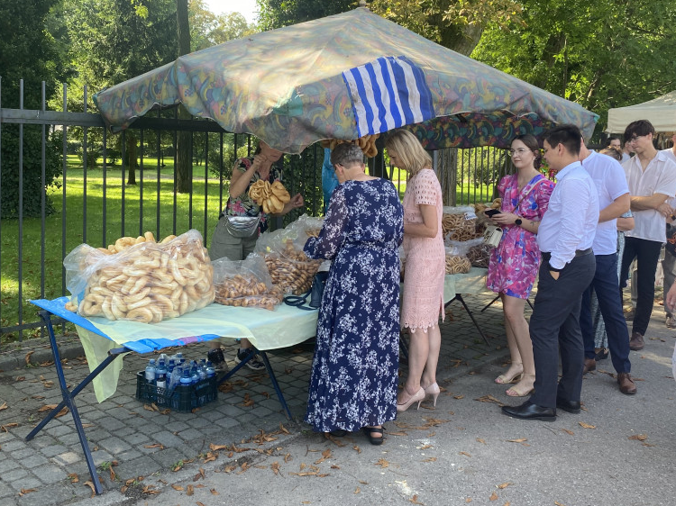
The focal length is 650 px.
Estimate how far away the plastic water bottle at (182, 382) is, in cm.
453.5
